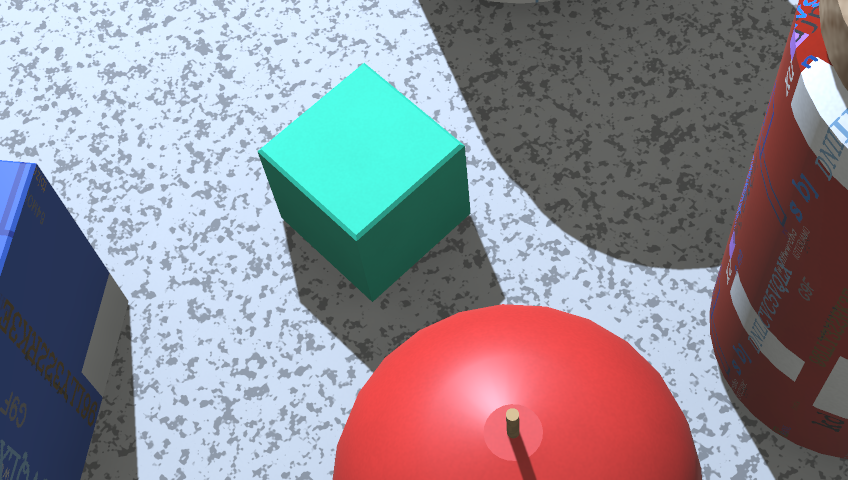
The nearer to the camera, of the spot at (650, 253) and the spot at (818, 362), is the spot at (818, 362).
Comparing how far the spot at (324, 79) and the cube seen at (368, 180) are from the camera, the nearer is the cube seen at (368, 180).
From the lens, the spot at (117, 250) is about 36.2 centimetres away.
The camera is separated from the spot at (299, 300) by 35.0 centimetres.
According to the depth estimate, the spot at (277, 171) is 32.8 centimetres from the camera.
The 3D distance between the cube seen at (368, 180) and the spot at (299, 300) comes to 4.7 centimetres.
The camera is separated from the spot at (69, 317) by 31.4 centimetres.
